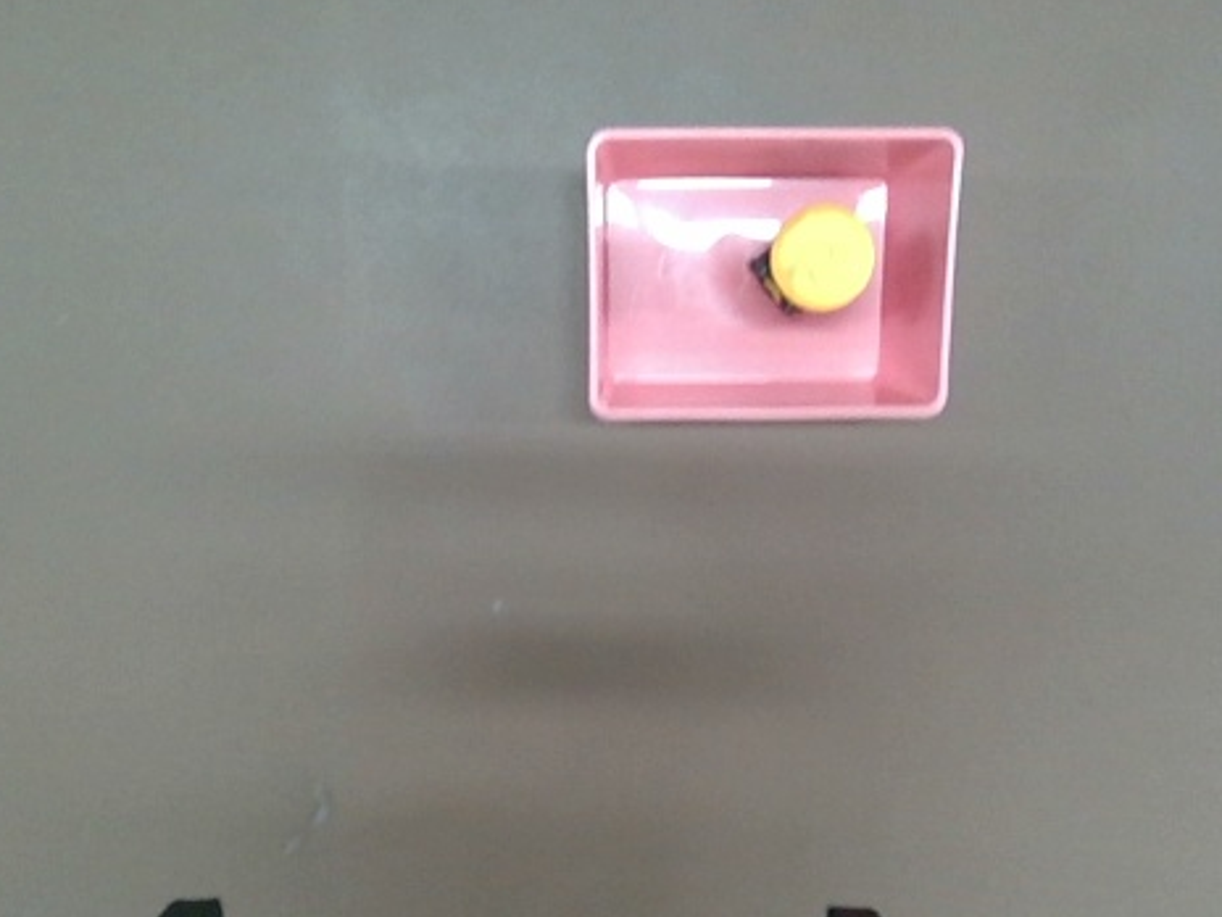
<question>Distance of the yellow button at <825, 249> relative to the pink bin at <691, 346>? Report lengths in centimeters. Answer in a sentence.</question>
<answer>The distance of the pink bin at <691, 346> from the yellow button at <825, 249> is about 9.9 centimeters.</answer>
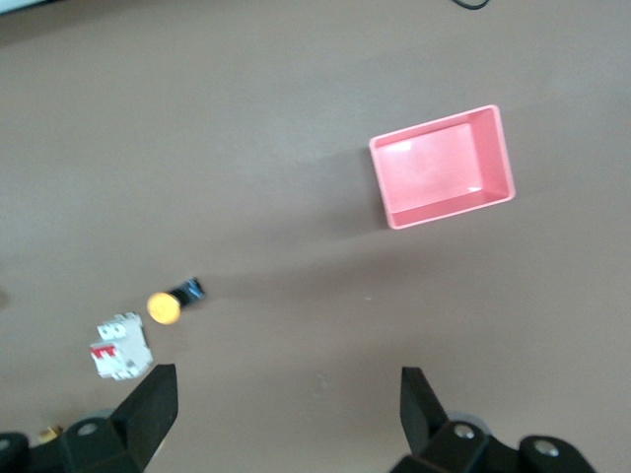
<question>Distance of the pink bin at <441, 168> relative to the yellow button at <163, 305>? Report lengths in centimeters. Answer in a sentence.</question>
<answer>The distance of the yellow button at <163, 305> from the pink bin at <441, 168> is about 39.5 centimeters.</answer>
